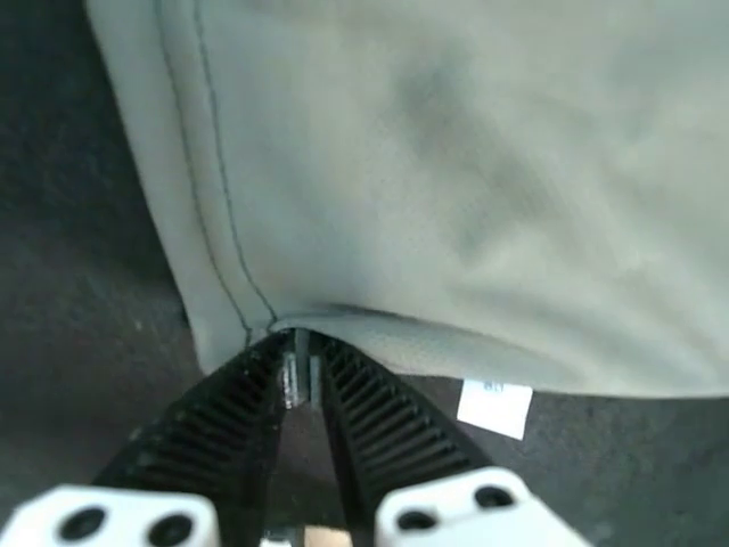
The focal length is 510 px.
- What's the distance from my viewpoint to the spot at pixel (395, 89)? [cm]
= 12.4
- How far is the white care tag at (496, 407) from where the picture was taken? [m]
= 0.154
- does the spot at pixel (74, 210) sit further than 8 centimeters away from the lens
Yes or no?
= yes
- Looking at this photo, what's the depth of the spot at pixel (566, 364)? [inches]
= 5.7
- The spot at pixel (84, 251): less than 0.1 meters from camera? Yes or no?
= no
